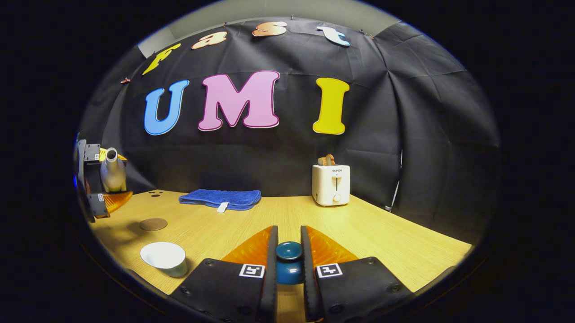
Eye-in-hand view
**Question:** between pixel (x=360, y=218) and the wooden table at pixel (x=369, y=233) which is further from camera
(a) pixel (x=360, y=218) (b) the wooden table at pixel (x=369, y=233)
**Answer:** a

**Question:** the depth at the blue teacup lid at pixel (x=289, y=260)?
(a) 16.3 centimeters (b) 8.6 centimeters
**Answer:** b

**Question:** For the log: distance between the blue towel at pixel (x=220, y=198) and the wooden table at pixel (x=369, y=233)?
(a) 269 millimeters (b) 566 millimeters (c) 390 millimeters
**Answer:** b

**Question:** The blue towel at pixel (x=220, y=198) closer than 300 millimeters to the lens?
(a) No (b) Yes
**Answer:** a

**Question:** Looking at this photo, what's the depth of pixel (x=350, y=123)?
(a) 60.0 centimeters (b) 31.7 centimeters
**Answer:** a

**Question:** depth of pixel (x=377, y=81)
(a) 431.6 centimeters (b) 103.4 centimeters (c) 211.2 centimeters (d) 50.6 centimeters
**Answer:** d

